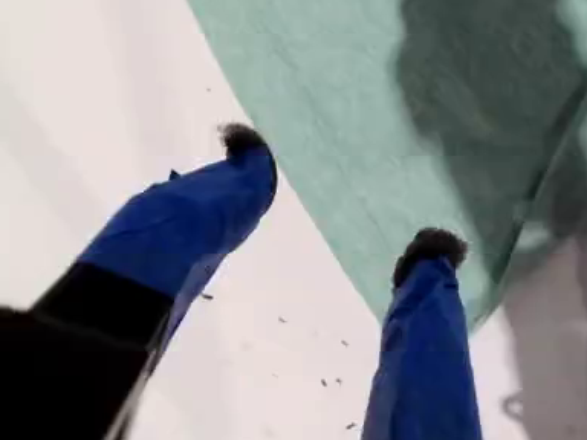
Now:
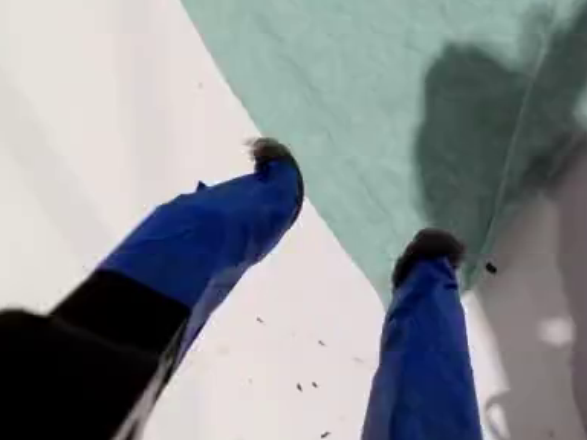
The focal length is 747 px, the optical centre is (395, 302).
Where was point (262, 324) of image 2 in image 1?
[283, 323]
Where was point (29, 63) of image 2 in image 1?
[26, 62]
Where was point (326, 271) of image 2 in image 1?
[346, 275]
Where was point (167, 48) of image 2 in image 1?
[172, 51]
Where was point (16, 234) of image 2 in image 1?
[26, 232]
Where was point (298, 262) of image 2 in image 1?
[318, 266]
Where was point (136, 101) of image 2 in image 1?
[143, 104]
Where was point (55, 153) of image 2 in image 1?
[61, 154]
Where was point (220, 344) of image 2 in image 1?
[242, 341]
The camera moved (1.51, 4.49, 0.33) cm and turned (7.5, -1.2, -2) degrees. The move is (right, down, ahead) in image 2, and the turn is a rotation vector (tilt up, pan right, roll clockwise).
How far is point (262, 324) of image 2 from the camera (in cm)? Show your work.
In image 1: (283, 323)
Lens distortion: small
With the camera's turn undone = (283, 323) rotated by (-7.5, 1.2, 2) degrees = (295, 418)
Shift in y = 418 - 324 = 94 px
Pixels from centre = 418 - 302 = 116 px
Depth = (focal length * move down - pixels from centre * move ahead) / shift = (747 * 4.49 - 116 * 0.33) / 94 = (3354.03 - 38.28) / 94 = 3315.75 / 94 = 35.3 cm
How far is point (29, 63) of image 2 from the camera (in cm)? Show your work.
In image 1: (26, 62)
Lens distortion: small
With the camera's turn undone = (26, 62) rotated by (-7.5, 1.2, 2) degrees = (64, 156)
Shift in y = 156 - 63 = 93 px
Pixels from centre = 156 - 302 = -146 px
Depth = (focal length * move down - pixels from centre * move ahead) / shift = (747 * 4.49 - (-146) * 0.33) / 93 = (3354.03 - (-48.18)) / 93 = 3402.21 / 93 = 36.6 cm
